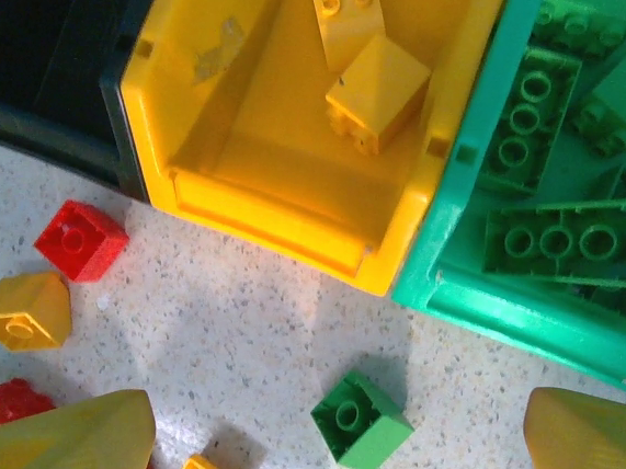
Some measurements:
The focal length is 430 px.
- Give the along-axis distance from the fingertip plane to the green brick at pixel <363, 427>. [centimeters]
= 7.3
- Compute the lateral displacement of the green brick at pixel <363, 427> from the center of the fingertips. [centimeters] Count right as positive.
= +1.3
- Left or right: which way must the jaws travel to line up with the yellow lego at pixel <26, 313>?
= left
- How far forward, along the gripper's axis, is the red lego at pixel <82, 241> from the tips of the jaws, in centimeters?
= 13.2
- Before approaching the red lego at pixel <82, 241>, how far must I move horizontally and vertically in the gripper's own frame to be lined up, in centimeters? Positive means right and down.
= [-13.1, +2.1]
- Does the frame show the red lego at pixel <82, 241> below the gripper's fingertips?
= no
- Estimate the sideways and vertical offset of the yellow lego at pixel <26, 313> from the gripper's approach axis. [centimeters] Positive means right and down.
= [-15.5, +5.0]
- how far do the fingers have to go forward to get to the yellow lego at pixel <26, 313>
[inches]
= 4.3
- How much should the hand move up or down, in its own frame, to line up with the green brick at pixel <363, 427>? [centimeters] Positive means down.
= +8.8
